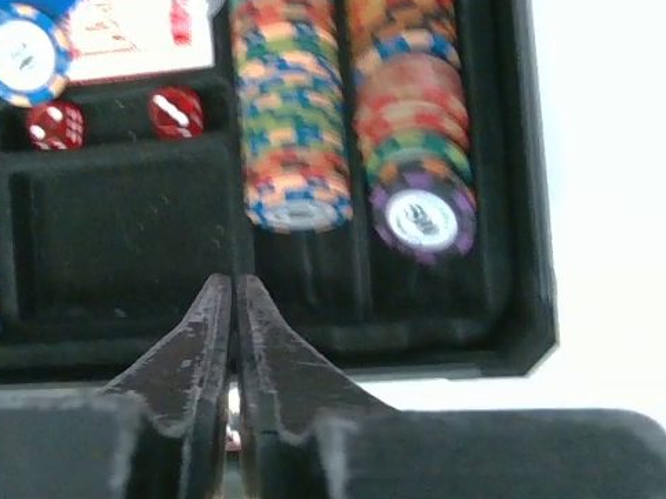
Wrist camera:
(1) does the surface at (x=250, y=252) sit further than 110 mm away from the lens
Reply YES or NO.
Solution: YES
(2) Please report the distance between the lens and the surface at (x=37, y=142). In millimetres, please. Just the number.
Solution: 238
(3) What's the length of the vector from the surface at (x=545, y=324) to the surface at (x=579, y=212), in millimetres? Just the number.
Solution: 71
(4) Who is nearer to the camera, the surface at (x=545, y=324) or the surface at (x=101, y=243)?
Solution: surface at (x=545, y=324)
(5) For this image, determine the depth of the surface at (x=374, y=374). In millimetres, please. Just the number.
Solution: 218
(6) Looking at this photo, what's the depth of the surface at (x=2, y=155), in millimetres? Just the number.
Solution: 231
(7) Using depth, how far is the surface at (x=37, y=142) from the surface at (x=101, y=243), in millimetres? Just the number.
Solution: 51
